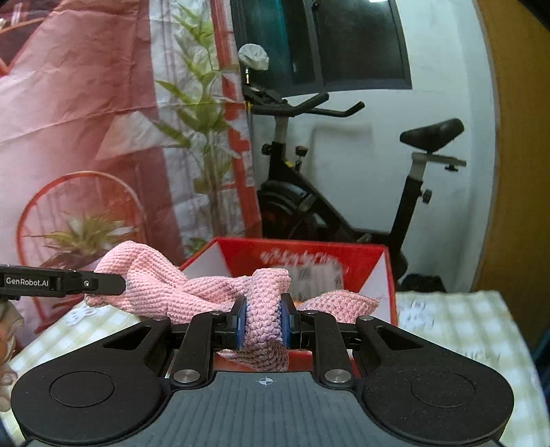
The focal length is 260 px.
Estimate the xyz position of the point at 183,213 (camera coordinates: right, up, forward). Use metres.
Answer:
(-0.273, 0.094, 0.840)

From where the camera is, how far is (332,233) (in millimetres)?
1080

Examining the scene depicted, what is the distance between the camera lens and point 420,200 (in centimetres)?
101.0

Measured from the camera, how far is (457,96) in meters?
0.72

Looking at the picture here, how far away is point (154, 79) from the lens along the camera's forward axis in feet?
2.07

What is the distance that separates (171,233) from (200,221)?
0.416 feet

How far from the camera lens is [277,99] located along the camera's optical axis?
1.04 meters

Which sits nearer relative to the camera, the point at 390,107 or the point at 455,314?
the point at 455,314

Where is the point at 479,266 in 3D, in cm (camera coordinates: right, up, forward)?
(54.7, -6.6, 47.9)

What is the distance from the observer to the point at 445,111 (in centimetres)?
78.8

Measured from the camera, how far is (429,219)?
1.01 m

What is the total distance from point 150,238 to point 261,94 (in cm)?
78.3

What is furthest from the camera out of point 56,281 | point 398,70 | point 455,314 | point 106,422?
point 398,70

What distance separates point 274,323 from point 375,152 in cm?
117.1

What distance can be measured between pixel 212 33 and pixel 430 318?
1113mm

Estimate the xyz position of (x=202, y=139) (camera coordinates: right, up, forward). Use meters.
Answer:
(-0.213, 0.354, 0.836)

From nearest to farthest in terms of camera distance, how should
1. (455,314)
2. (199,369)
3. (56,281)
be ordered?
(199,369) < (56,281) < (455,314)

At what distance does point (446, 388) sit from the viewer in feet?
0.14

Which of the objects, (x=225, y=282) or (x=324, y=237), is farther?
(x=324, y=237)

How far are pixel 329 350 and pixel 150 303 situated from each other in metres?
0.16

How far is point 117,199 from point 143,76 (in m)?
0.39

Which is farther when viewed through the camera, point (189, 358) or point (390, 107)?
point (390, 107)

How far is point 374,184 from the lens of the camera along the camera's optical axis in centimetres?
112.8
